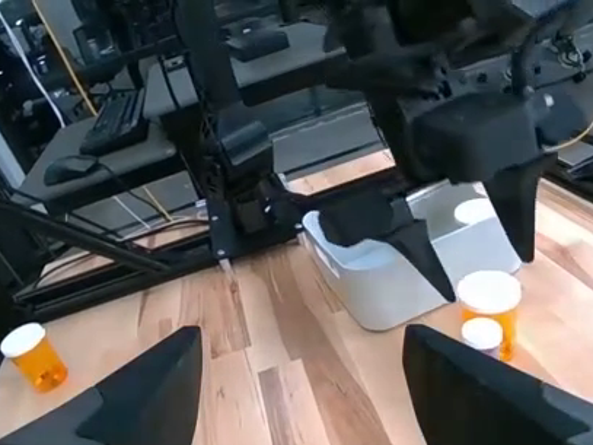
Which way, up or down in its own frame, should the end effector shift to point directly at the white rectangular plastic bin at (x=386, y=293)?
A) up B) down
B) down
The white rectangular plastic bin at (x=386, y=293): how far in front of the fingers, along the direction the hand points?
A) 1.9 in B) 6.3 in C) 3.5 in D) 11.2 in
D) 11.2 in
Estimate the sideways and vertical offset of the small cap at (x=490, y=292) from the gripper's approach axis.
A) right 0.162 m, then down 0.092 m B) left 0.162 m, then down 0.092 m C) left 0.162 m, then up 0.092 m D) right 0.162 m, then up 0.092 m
A) right 0.162 m, then down 0.092 m
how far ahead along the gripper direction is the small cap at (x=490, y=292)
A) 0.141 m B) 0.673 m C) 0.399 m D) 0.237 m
D) 0.237 m
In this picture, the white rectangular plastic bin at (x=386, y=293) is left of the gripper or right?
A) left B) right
B) right
